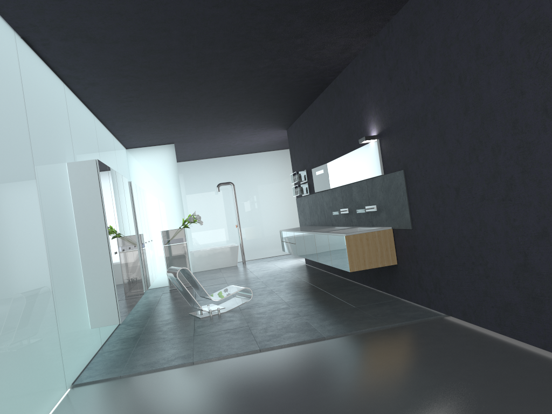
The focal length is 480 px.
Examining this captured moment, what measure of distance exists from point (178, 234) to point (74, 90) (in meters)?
5.45

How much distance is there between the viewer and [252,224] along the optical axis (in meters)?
17.0

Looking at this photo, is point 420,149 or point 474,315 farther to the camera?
point 420,149

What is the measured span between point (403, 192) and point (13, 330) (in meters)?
4.82

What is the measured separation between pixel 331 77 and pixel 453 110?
12.6 ft

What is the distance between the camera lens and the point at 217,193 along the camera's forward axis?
55.3ft

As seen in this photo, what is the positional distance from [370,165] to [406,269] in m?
1.74

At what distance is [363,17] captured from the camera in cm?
596

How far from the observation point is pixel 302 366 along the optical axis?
15.5 ft

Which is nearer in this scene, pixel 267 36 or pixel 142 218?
pixel 267 36

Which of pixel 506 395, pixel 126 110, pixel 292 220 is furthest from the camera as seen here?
pixel 292 220

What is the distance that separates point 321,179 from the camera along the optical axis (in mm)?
10266

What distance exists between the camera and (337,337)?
18.3ft

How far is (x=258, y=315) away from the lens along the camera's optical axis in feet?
24.3

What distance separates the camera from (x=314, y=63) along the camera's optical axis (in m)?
7.55

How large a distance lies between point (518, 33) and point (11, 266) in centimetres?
464

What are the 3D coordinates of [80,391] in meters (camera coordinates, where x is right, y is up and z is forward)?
(-2.04, -1.81, 4.97)

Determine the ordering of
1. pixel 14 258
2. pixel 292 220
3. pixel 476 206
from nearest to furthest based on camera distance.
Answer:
pixel 14 258, pixel 476 206, pixel 292 220

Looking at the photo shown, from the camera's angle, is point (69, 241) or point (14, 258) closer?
point (14, 258)

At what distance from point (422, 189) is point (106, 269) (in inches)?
167

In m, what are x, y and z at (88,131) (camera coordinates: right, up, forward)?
(-3.16, 1.45, 8.06)

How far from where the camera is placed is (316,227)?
10912 millimetres

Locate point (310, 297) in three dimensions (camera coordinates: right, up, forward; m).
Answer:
(0.60, -1.38, 8.28)
